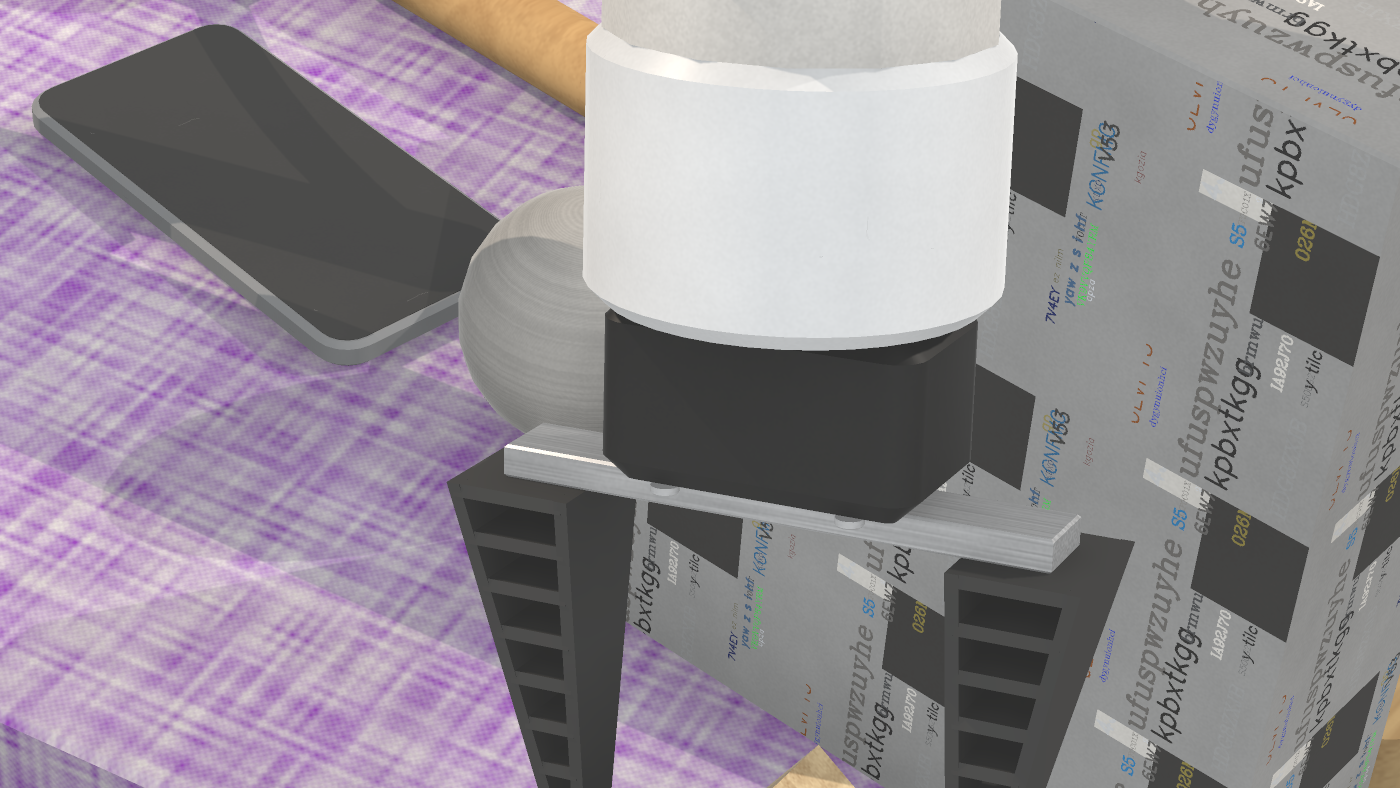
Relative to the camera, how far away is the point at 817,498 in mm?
535

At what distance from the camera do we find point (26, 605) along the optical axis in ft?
2.51

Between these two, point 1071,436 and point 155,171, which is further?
point 155,171

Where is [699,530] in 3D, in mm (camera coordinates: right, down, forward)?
(0, 31, 736)

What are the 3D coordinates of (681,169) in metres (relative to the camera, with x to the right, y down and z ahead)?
(-0.003, -0.035, 0.508)

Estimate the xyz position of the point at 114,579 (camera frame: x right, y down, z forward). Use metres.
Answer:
(-0.140, 0.044, 0.774)

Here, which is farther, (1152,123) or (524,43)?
(524,43)

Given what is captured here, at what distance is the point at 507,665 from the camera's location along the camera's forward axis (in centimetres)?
57.9

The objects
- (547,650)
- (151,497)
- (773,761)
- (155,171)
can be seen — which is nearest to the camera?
(547,650)

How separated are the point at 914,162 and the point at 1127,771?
0.699 feet

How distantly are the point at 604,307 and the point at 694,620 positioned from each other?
0.08 m

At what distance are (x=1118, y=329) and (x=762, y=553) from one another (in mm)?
133

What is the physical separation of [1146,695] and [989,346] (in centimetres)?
8.1

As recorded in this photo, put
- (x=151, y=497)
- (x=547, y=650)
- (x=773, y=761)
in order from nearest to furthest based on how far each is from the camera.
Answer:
(x=547, y=650) → (x=773, y=761) → (x=151, y=497)

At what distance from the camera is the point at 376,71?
0.95 m

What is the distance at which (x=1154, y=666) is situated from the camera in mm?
656

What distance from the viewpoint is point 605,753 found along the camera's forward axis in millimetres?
590

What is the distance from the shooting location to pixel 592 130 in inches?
20.72

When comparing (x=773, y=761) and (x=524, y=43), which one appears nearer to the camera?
(x=773, y=761)

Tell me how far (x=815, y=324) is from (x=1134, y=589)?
6.44 inches

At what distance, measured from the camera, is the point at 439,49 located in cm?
95.8

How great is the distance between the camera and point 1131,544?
546 mm
